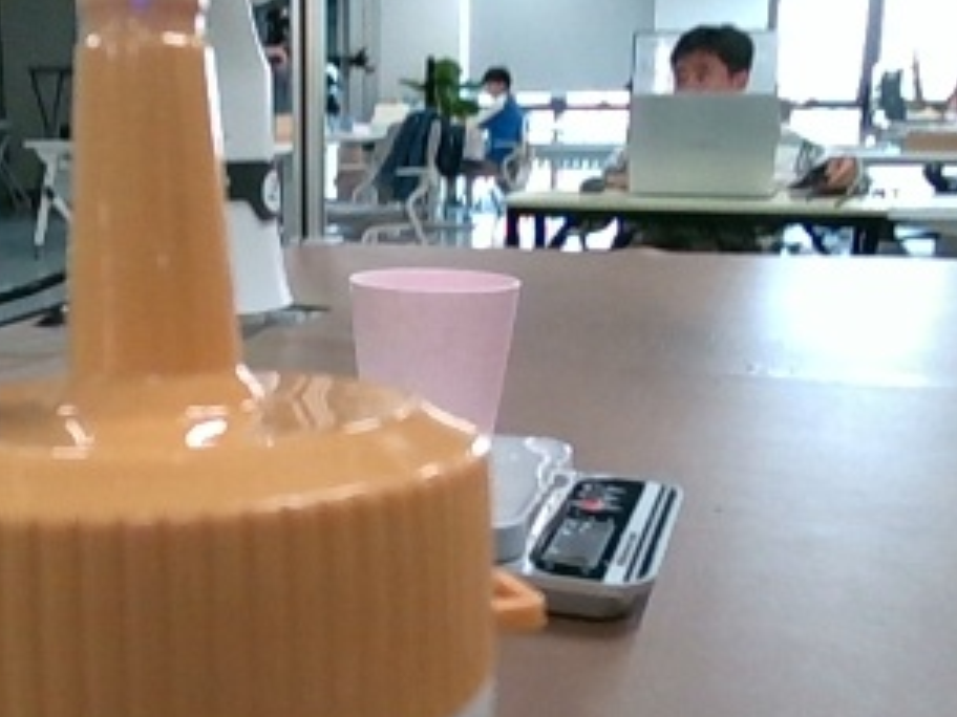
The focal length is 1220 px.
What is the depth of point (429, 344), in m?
0.521
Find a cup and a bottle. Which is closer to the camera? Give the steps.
Cup: pixel (432, 325), depth ≈ 51.8 cm
Bottle: pixel (158, 599), depth ≈ 7.6 cm
Compare the depths: 7.6 < 51.8
Closer to the camera: bottle
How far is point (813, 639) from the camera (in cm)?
46.4
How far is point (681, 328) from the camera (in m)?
1.098
